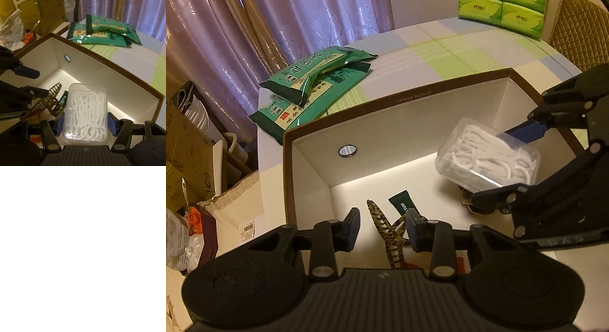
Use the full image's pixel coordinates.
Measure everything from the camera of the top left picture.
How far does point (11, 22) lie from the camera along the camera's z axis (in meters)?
0.681

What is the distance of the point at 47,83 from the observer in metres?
0.279

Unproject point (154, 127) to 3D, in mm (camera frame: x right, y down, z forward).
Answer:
(58, 36, 73)

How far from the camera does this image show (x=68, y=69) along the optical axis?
27.8 centimetres

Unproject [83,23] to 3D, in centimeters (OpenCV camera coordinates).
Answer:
(0.2, -25.1, 42.5)

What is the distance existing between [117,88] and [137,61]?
0.179 metres

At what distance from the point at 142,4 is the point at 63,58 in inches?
49.55

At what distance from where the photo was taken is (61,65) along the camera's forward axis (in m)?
0.282

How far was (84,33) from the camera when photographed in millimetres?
364

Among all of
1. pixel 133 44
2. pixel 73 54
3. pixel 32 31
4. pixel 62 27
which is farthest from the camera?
pixel 62 27

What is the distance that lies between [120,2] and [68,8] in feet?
1.961

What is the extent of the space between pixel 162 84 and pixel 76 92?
0.268 m

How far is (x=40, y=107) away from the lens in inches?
9.07

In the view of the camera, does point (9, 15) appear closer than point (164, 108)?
No

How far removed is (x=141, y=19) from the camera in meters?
1.043

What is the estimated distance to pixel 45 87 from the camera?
0.273 metres

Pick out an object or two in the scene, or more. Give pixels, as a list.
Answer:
- red packet (35,138)

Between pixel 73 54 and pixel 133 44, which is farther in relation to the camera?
pixel 133 44
